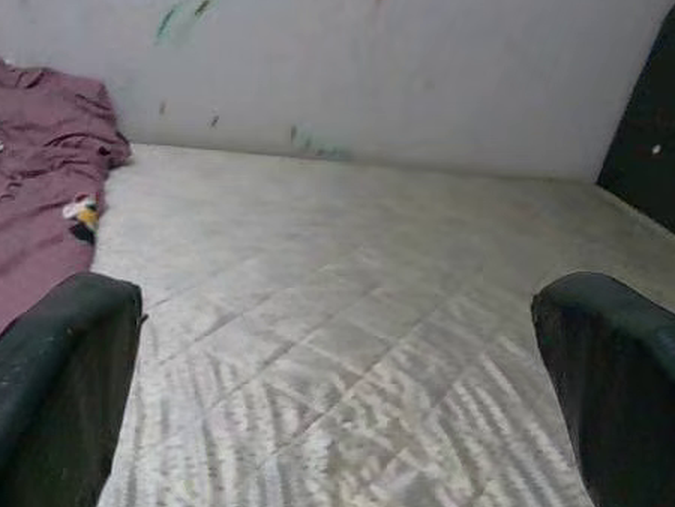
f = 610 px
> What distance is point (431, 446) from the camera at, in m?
Roughly 0.666 meters from the viewpoint.
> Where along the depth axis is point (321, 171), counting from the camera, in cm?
135.0 centimeters.
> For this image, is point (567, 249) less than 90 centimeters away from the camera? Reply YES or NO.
NO
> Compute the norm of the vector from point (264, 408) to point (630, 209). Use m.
That's roughly 1.183 meters.
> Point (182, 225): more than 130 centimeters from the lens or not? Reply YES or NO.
NO
